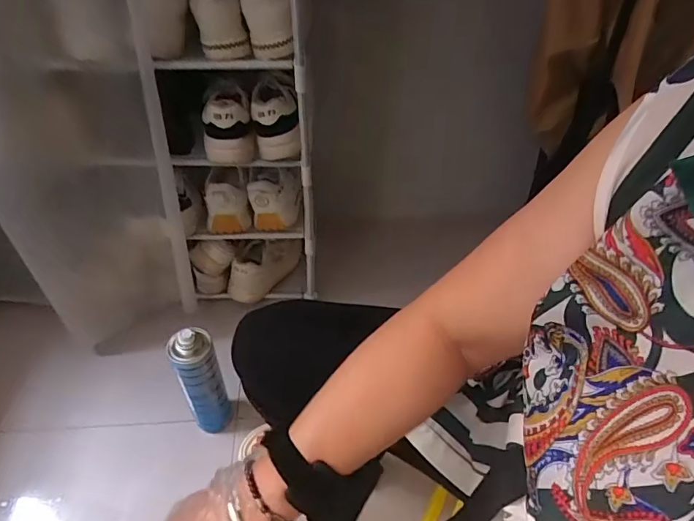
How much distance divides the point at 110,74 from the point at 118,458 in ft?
1.974

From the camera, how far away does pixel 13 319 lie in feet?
3.030

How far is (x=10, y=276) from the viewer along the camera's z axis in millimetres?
905

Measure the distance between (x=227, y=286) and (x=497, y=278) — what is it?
0.782m

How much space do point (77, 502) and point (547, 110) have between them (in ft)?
3.369

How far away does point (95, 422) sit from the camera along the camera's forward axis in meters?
0.839

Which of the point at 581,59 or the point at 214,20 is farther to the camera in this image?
the point at 581,59

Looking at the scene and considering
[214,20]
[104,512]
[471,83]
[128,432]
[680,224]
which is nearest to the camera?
[680,224]

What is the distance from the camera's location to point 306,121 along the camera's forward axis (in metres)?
0.714

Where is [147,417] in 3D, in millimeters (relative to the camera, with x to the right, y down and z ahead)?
(-353, 279, 854)

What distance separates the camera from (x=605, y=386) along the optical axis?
0.684ft

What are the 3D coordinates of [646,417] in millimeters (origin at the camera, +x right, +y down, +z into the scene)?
(129, 68, 194)

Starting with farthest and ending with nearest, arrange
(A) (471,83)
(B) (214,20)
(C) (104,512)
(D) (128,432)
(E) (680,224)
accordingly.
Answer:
1. (A) (471,83)
2. (D) (128,432)
3. (C) (104,512)
4. (B) (214,20)
5. (E) (680,224)

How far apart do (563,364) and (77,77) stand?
69.7 centimetres

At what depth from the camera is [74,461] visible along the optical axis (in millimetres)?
792

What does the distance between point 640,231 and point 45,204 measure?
2.688ft

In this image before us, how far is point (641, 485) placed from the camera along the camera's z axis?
19.4 cm

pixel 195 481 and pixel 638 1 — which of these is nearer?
pixel 638 1

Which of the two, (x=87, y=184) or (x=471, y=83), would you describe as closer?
(x=87, y=184)

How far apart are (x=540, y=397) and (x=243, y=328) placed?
0.339 metres

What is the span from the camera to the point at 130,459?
0.800 meters

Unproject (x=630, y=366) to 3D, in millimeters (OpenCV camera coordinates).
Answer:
(124, 46, 197)

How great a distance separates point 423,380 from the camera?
13.22 inches
